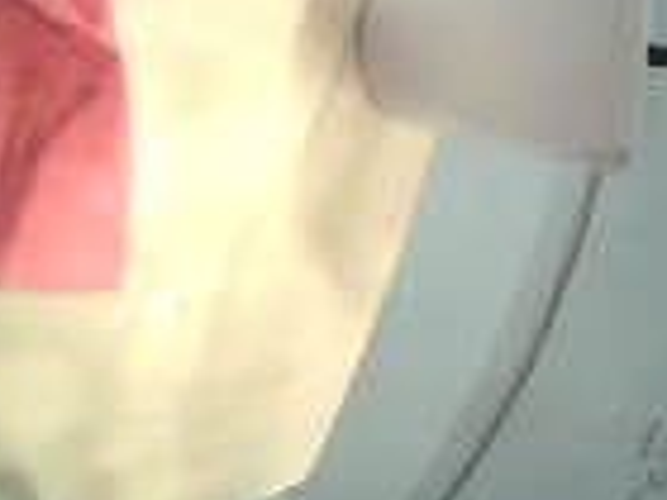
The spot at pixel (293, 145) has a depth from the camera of 26 centimeters.
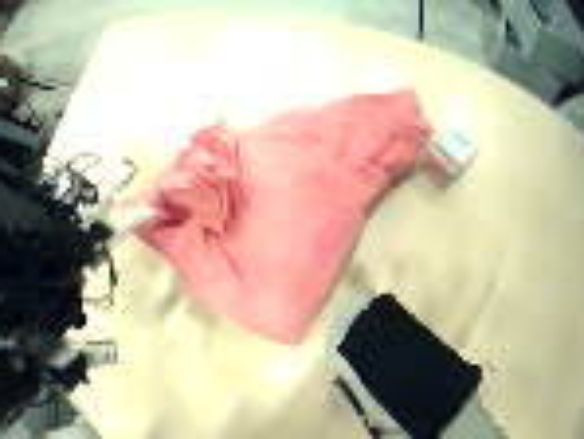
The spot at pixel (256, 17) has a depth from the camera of 47 centimeters.
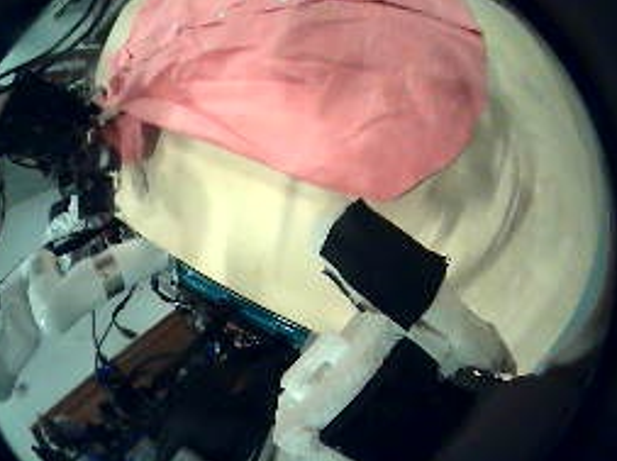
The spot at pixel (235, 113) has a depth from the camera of 17 centimeters.
